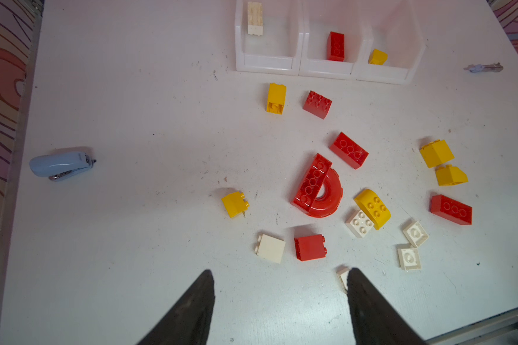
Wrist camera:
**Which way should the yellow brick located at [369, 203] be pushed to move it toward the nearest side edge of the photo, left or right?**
right

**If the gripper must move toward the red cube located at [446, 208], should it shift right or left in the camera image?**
right

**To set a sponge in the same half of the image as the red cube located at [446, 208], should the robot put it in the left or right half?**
right

